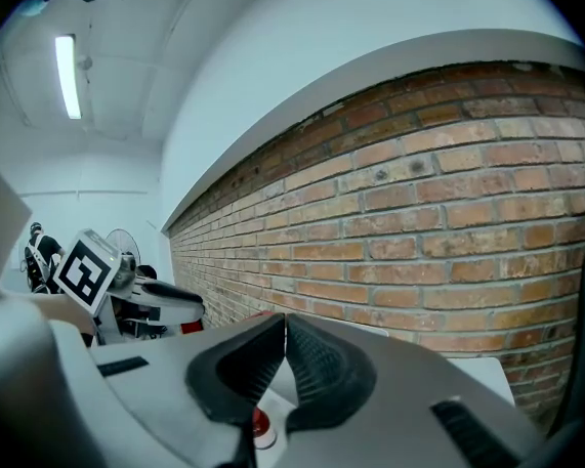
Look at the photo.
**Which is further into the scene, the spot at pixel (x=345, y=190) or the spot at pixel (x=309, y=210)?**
The spot at pixel (x=309, y=210)

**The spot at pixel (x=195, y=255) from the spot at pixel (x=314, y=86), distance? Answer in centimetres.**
Approx. 133.8 centimeters

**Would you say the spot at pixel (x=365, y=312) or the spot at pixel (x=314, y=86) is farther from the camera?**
The spot at pixel (x=365, y=312)

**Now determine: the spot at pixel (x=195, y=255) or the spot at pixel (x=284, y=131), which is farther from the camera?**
The spot at pixel (x=195, y=255)

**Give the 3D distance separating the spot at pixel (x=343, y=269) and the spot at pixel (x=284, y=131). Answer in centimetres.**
Approx. 49.9 centimeters

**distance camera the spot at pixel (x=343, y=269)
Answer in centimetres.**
Approx. 39.3 centimeters

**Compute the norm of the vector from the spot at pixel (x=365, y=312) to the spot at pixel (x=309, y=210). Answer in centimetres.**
Approx. 32.0 centimeters

